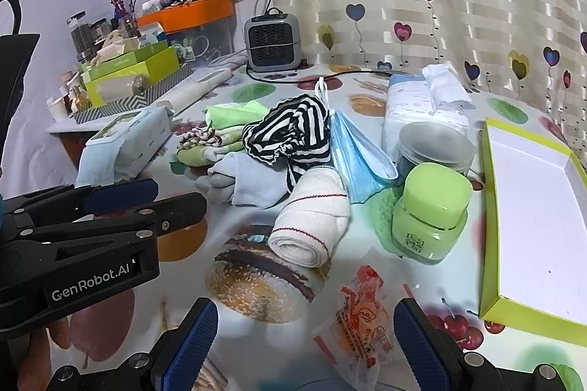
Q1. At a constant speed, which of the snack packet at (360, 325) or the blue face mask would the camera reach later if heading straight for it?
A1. the blue face mask

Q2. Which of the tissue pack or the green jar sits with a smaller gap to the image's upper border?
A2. the tissue pack

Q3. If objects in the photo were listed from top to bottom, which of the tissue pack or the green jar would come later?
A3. the green jar

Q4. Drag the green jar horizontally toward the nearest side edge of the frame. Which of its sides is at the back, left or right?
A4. left

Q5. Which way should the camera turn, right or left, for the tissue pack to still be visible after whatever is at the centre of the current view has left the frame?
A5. right

